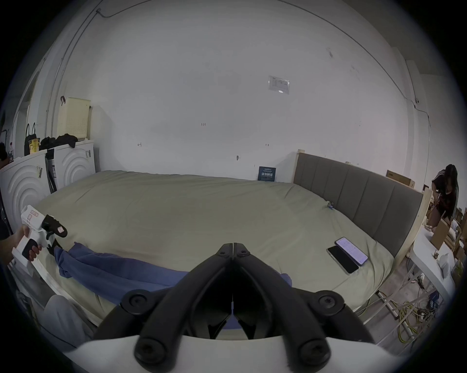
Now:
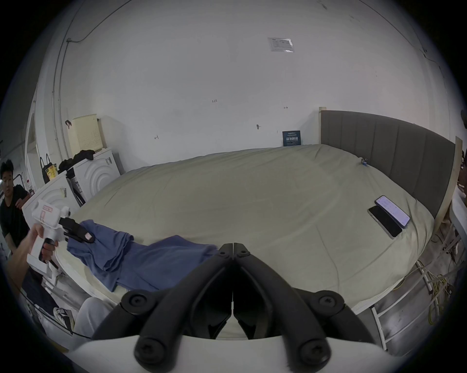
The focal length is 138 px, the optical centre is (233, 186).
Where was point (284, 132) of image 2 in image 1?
[260, 167]
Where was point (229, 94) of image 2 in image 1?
[219, 121]
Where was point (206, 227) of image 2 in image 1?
[176, 248]
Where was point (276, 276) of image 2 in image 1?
on the gripper
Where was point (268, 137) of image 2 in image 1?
[245, 168]
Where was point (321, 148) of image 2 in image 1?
[293, 188]
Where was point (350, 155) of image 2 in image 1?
[318, 197]
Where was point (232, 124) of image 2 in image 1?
[214, 151]
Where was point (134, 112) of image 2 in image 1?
[125, 112]
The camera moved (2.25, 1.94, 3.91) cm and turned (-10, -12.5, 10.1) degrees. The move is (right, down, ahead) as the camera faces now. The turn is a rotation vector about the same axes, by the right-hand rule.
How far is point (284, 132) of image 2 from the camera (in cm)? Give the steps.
In image 1: (260, 167)
Lens distortion: too large to triangulate
Depth ≈ 113.7 cm
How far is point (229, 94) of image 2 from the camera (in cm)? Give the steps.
In image 1: (219, 121)
Lens distortion: too large to triangulate
Depth ≈ 100.1 cm
